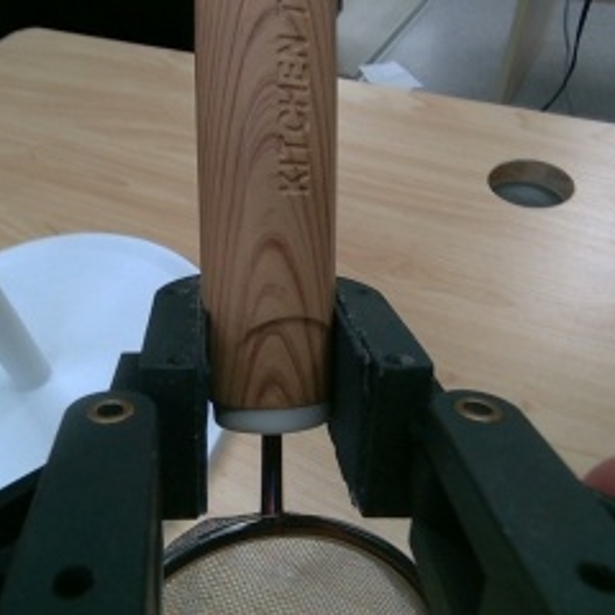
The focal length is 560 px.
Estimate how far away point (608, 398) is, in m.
0.247
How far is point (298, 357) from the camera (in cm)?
9.2
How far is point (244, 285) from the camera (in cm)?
9.1
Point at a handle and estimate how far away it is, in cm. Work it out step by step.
Location: (265, 39)
Edges: (201, 216), (334, 216)
Apparent size = 334 - 201 = 133 px
Physical size ~ 2.2 cm
Distance from the camera = focal length * physical size / apparent size = 560 * 2.2 / 133 = 9.3 cm
